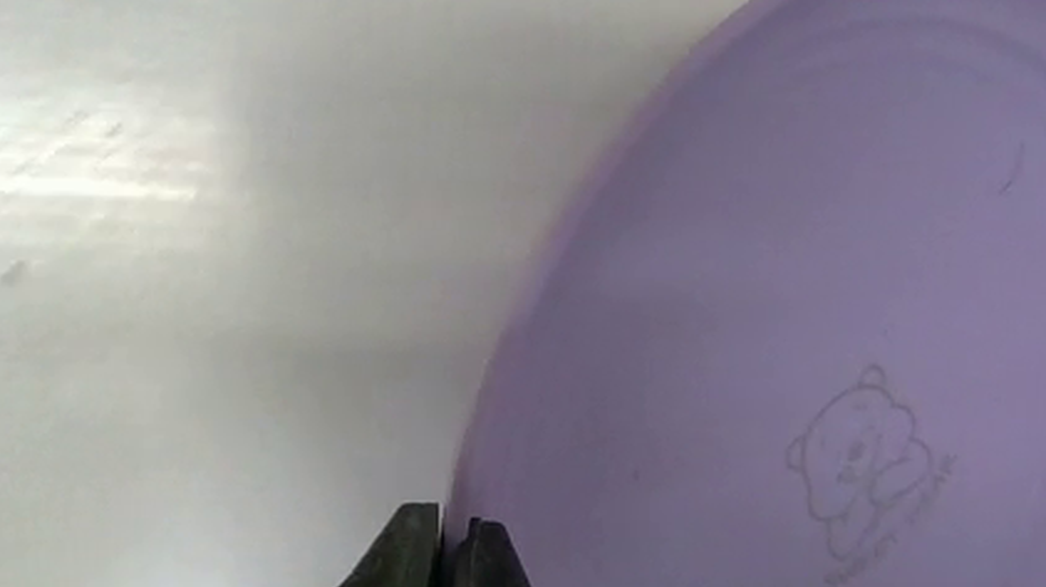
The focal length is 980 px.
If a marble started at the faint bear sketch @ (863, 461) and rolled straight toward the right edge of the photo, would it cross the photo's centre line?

no

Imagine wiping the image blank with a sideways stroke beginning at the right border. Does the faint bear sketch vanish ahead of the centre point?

yes

